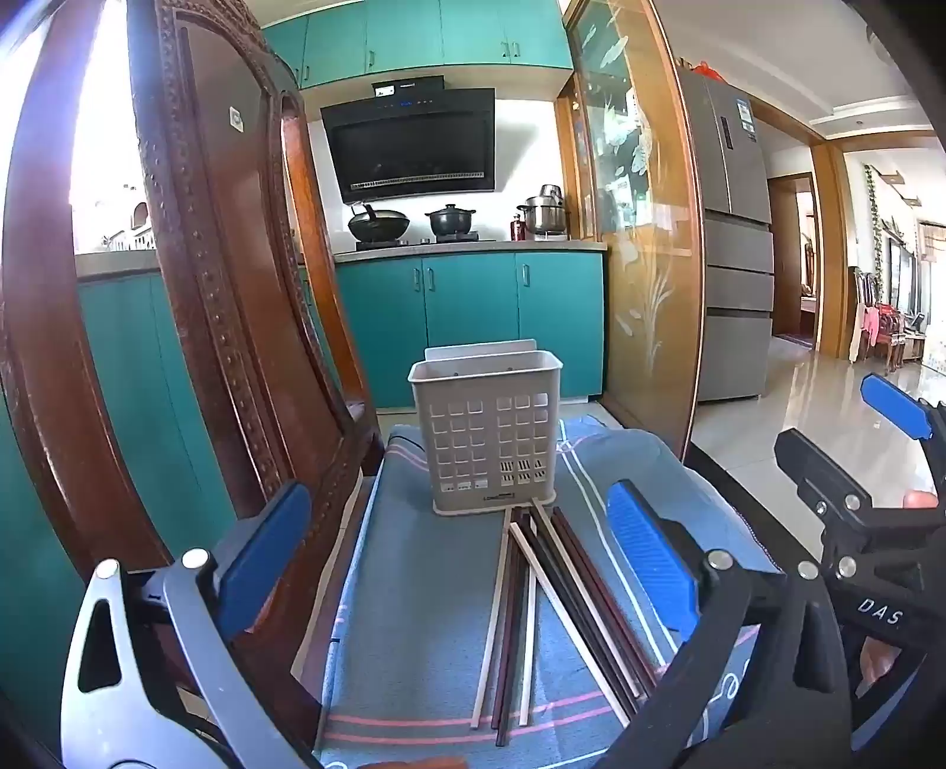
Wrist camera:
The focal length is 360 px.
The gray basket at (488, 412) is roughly 129 millimeters across.
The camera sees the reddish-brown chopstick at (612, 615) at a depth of 212 millimeters.
